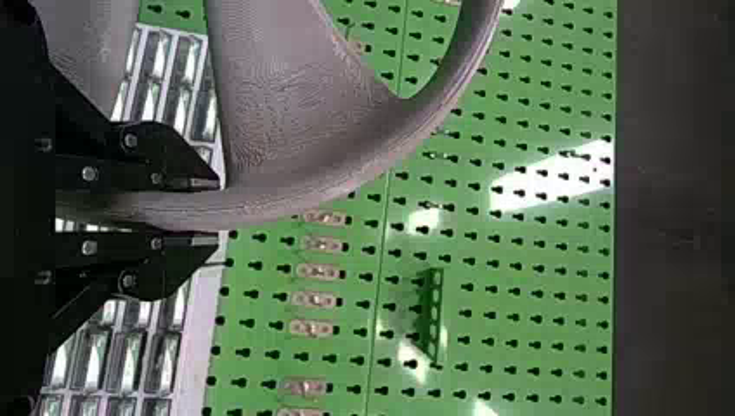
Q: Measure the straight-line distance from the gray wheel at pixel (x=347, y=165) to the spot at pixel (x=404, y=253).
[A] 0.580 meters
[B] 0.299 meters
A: A
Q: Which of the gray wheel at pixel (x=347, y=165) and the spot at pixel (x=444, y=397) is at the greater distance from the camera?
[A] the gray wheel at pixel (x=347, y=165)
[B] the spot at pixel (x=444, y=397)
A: B
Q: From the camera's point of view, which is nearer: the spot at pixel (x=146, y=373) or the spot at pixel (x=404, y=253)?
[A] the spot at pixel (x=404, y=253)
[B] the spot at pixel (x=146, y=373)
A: B
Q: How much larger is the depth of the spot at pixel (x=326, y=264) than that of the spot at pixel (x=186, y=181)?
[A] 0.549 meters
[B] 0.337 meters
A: A
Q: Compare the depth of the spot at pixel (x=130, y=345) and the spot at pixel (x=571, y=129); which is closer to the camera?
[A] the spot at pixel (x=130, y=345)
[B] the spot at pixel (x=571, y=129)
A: A
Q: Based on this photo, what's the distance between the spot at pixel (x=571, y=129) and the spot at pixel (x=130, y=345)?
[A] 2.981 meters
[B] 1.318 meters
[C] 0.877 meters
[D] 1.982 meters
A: C
